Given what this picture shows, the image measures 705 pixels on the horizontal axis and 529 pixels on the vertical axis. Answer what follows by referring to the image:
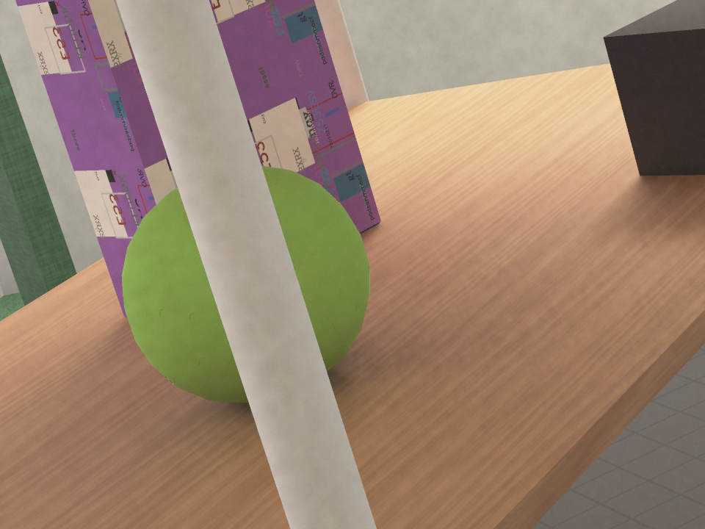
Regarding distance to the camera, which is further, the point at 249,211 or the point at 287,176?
the point at 287,176

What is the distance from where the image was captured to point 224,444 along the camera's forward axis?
1.705 feet

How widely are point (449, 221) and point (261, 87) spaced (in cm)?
7.5

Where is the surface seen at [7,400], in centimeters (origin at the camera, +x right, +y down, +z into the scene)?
(-10.5, 4.1, 61.3)

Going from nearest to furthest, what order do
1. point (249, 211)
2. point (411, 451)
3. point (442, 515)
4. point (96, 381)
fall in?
point (249, 211), point (442, 515), point (411, 451), point (96, 381)

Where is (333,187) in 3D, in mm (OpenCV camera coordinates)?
(-6, -25, 668)

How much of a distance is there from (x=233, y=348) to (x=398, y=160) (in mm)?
405

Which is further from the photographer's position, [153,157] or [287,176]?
[153,157]

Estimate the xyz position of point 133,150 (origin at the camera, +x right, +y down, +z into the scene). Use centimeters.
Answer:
(-6.7, -3.5, 61.9)

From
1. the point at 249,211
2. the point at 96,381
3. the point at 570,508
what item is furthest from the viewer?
the point at 570,508

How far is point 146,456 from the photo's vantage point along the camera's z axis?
0.528m

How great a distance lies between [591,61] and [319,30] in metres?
3.304

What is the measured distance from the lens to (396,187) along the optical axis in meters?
0.723

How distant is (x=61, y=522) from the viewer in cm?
50.1

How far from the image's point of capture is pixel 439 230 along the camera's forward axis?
0.653 m

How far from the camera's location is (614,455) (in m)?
1.017

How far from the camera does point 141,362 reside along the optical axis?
2.002 feet

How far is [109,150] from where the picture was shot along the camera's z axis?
62.9 cm

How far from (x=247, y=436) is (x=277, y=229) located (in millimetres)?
170

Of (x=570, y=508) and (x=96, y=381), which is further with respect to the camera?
(x=570, y=508)

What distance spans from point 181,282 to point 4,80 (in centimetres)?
288.5

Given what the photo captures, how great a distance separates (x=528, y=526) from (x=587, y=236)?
18.1 cm

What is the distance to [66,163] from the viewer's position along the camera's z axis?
4420 mm
